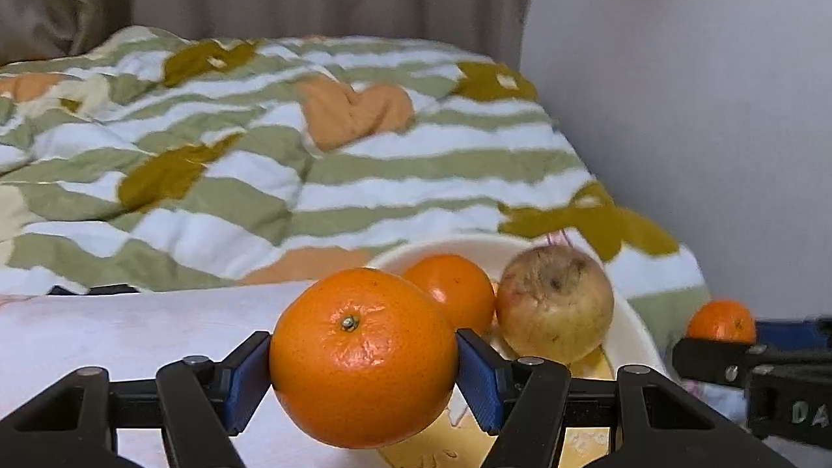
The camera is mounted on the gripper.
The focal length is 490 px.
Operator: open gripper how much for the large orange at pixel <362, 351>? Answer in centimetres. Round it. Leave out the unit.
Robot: 5
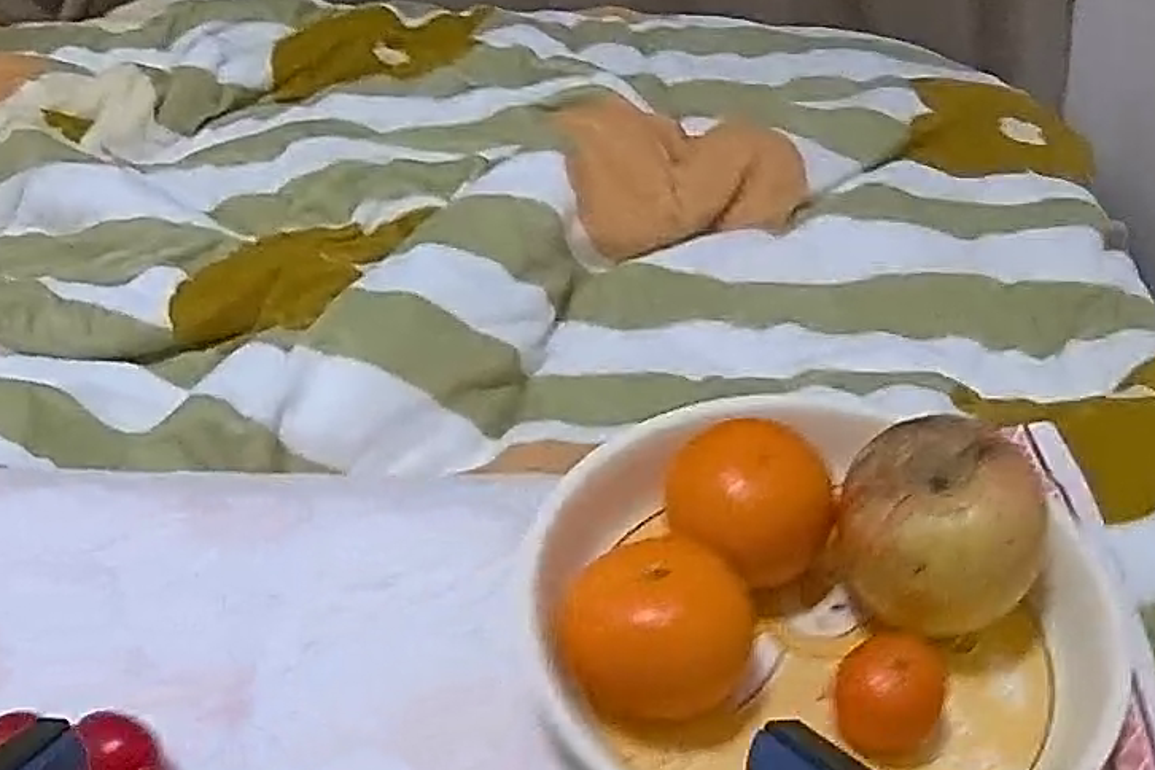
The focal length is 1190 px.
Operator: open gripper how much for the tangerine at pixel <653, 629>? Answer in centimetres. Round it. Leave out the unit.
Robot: 6
